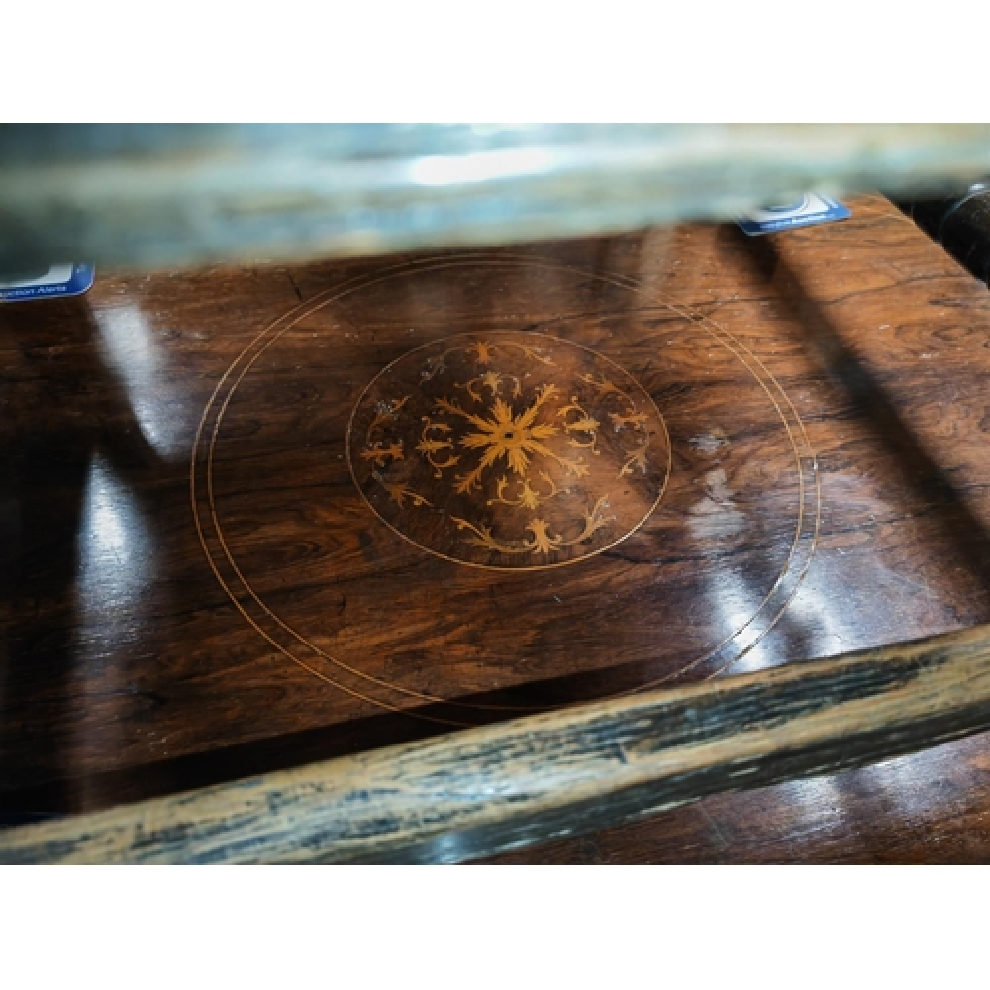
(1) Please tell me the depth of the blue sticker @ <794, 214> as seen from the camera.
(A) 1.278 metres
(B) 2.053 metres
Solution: A
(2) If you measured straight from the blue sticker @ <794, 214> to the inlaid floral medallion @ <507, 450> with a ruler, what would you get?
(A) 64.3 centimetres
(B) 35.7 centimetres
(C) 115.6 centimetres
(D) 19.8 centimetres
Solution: B
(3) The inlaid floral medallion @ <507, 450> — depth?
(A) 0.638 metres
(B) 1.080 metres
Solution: B
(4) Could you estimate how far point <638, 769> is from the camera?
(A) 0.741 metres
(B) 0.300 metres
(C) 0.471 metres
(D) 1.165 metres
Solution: A
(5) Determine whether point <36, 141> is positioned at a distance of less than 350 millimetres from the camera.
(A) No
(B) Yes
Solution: A
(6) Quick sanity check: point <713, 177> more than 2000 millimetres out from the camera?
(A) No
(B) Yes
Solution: A
